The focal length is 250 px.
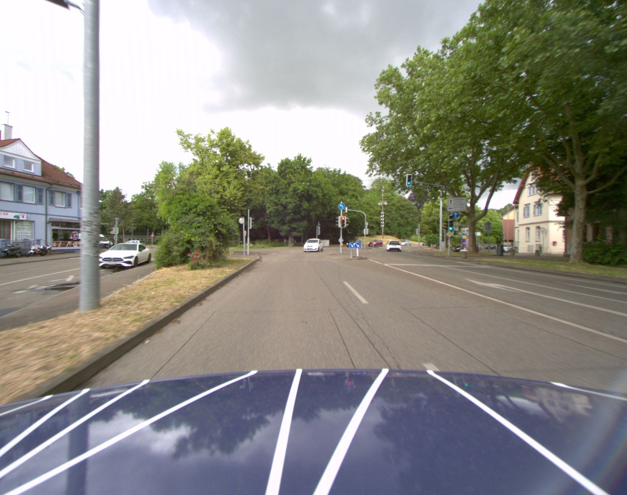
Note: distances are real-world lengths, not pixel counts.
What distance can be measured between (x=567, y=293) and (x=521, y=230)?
43.4 meters

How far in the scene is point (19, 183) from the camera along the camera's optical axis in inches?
863

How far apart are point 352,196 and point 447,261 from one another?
1573 inches

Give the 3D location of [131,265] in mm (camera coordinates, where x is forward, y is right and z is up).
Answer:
(13978, -10440, -1037)

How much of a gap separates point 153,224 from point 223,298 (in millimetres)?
74586

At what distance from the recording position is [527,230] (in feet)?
136

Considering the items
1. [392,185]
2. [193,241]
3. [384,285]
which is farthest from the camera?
[392,185]

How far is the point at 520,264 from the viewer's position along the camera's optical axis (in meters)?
15.7

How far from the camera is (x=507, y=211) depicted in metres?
62.7

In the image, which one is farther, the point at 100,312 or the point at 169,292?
the point at 169,292

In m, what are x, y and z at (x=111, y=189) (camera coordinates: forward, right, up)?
(61.66, -51.42, 14.66)

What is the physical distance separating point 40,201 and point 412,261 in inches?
1369

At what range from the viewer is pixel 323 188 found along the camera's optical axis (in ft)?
148

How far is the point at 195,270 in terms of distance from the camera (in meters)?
10.6

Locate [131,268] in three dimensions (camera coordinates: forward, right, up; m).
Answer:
(14.20, -10.59, -1.20)

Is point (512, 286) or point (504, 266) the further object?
point (504, 266)

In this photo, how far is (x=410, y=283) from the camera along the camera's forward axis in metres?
9.27

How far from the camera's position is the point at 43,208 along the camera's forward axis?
23.8 meters

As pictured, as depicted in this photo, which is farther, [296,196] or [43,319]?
[296,196]

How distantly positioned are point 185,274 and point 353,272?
7.34m

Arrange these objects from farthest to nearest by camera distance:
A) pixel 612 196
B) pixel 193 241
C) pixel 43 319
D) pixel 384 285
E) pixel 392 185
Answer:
pixel 392 185 → pixel 612 196 → pixel 193 241 → pixel 384 285 → pixel 43 319

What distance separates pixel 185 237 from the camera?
36.5 feet

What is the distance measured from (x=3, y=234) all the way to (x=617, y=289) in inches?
1572
